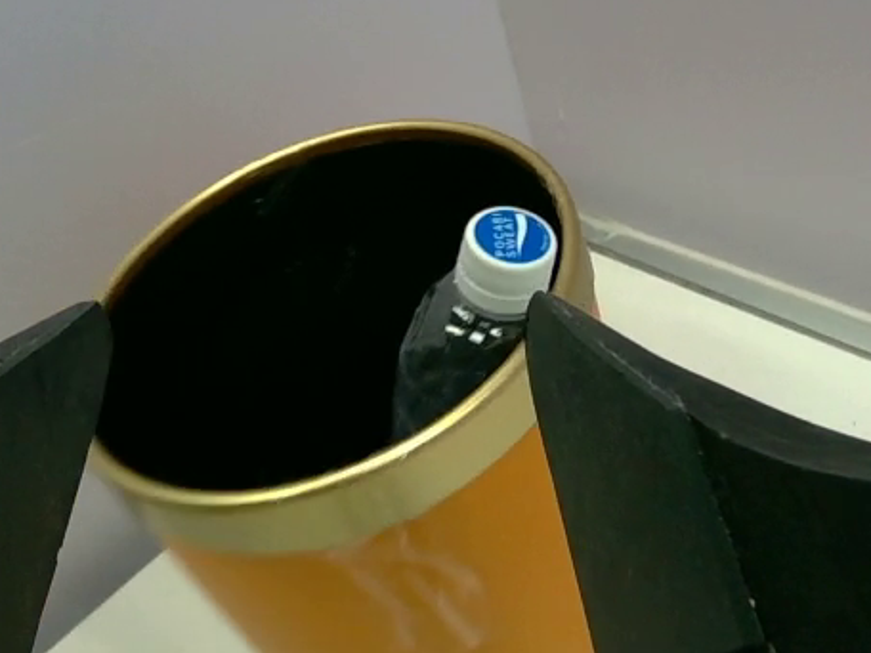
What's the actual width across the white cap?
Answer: approx. 3.0 cm
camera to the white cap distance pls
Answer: approx. 24.4 cm
